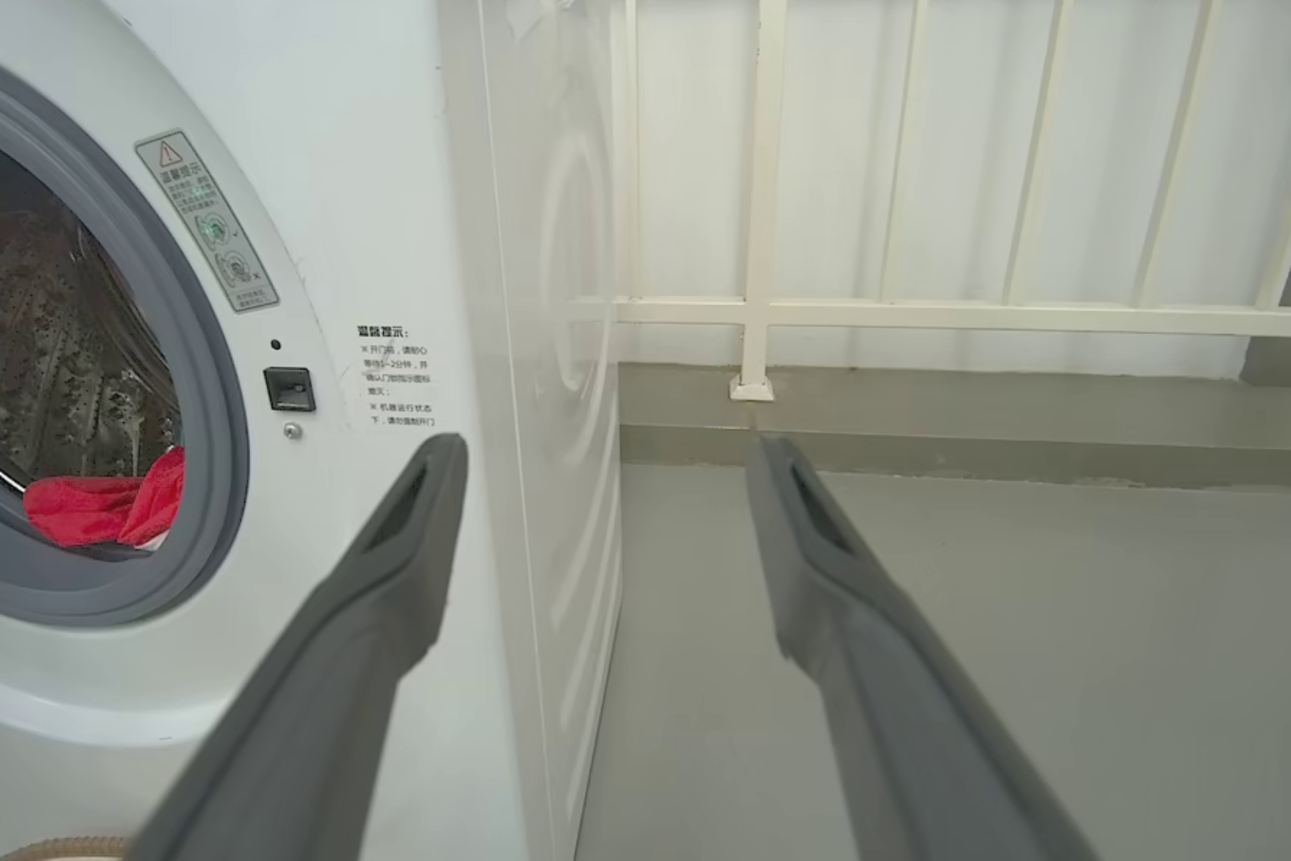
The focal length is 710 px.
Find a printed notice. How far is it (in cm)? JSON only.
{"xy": [394, 403], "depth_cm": 30.9}
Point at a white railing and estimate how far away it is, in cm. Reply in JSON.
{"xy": [761, 309], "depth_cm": 123.9}
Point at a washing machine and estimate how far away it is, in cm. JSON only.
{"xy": [139, 85], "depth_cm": 28.9}
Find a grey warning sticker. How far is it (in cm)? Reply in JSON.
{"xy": [163, 150], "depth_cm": 30.1}
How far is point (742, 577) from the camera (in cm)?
93.7
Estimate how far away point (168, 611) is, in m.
0.420
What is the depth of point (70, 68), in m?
0.291
